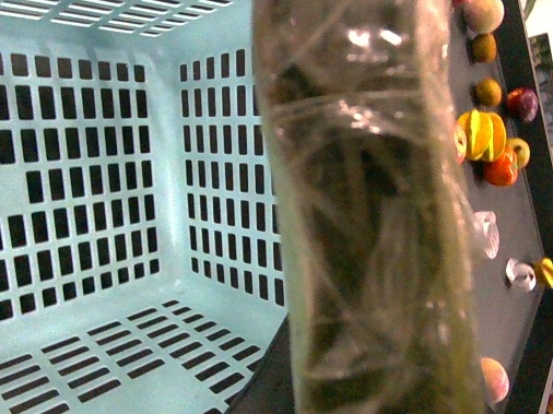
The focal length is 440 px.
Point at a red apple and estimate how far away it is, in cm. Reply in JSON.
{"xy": [522, 103], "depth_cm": 108.0}
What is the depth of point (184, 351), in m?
0.30
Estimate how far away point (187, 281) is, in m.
0.37
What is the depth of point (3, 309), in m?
0.28
